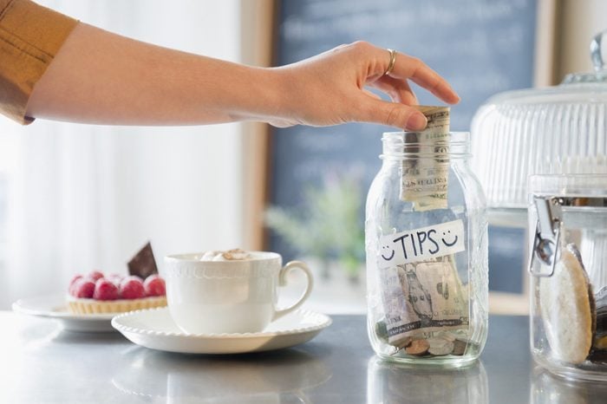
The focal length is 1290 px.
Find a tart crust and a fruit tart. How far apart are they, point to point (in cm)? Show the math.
Tart crust: pixel (113, 304), depth ≈ 111.7 cm
Fruit tart: pixel (114, 293), depth ≈ 113.5 cm
Difference in the image plane ≈ 0.9 cm
Depth difference = 113.5 - 111.7 = 1.8 cm
Distance = √(difference in the image plane² + depth difference²) = √(0.9² + 1.8²) = 2.0 cm
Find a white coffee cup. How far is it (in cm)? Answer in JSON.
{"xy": [229, 291], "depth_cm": 92.5}
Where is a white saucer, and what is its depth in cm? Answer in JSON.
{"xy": [216, 343], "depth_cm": 89.3}
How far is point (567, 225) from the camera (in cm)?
85.1
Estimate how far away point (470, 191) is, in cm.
90.6
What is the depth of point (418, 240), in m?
0.863
